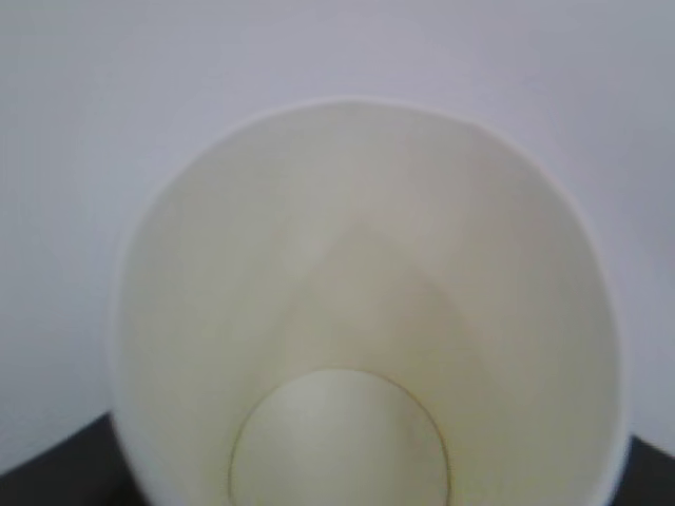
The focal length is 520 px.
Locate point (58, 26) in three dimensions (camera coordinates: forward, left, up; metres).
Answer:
(0.285, 0.152, 0.114)

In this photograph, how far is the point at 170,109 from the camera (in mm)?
236

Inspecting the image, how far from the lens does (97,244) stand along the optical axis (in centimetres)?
18.1

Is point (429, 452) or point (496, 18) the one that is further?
point (496, 18)

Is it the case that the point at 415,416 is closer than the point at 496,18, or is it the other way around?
the point at 415,416

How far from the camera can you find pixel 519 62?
274mm

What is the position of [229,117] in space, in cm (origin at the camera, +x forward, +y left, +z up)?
(23.4, 4.9, 5.3)

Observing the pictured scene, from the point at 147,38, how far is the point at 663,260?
0.862ft

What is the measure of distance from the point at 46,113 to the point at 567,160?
0.226 m

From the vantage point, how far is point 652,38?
0.297 meters

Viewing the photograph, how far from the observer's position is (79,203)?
193mm

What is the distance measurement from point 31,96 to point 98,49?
4.8 centimetres

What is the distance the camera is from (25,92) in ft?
0.793

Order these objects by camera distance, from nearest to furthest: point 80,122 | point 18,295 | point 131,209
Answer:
point 18,295 < point 131,209 < point 80,122

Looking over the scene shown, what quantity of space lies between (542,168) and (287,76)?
0.422 feet

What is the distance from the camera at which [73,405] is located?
0.141 metres

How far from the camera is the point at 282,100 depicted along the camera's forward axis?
0.244 m
